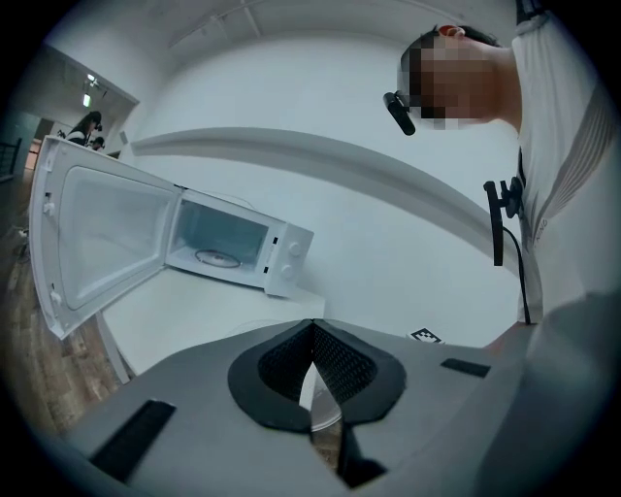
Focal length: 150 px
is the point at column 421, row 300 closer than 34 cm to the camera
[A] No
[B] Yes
[A] No
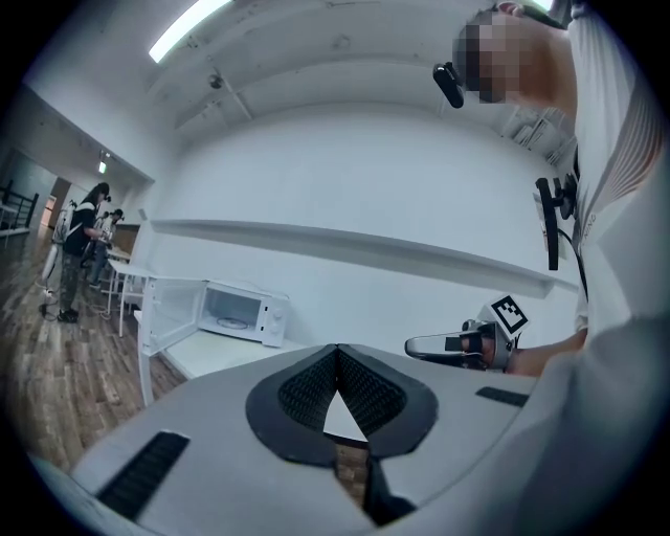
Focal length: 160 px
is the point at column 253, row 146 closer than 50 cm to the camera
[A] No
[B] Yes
[A] No
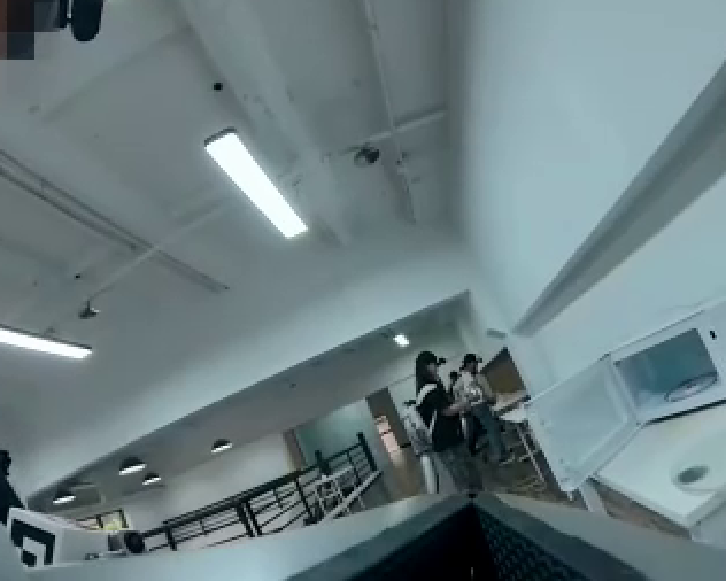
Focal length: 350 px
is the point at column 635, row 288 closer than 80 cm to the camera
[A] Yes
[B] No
[B] No
